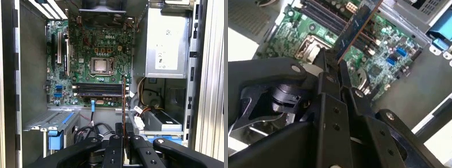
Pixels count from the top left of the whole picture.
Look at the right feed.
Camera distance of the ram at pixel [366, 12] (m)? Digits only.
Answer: 0.149
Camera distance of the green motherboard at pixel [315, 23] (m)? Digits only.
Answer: 0.390
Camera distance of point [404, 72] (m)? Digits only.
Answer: 0.444
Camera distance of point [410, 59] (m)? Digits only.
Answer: 0.438
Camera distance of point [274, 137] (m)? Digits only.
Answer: 0.073
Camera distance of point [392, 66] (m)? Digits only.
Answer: 0.443
